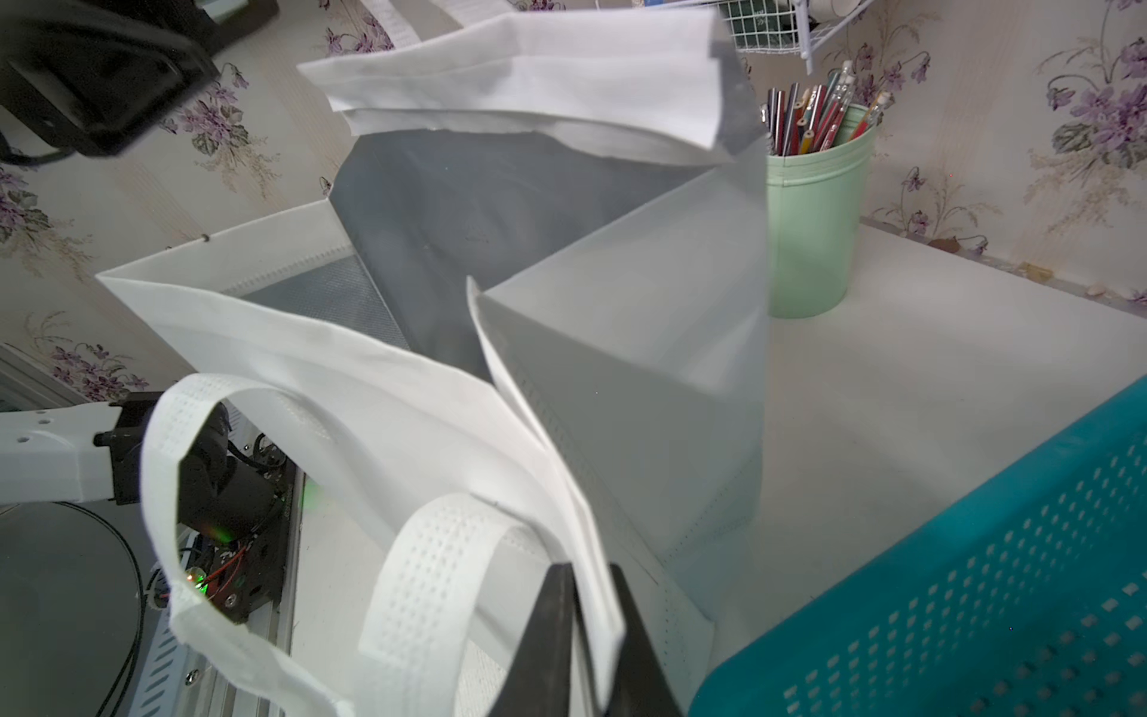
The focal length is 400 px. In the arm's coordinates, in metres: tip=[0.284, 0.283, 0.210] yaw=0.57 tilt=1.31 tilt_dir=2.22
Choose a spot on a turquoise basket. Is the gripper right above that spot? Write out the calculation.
Turquoise basket: pixel (993, 618)
Going straight down, the gripper lands at: (579, 585)
Offset right in the picture ≈ 0.156 m
Offset up in the picture ≈ 0.027 m (measured in the arm's xy plane; from this camera angle, the point appears below the landing spot)
Picture right, in the arm's axes = (cos(yaw), sin(yaw)) = (cos(0.57), sin(0.57)) = (0.842, 0.540)
Picture up, in the arm's axes = (-sin(yaw), cos(yaw)) = (-0.540, 0.842)
Move = offset right × picture right + offset up × picture up = 0.156 × (0.842, 0.540) + 0.027 × (-0.540, 0.842) = (0.117, 0.107) m
Target = tip + move = (0.284, 0.283) + (0.117, 0.107) = (0.401, 0.390) m
Length of the move = √(0.117² + 0.107²) = 0.159 m
Lined up (within 0.02 m)? 0.159 ≥ 0.02, so no
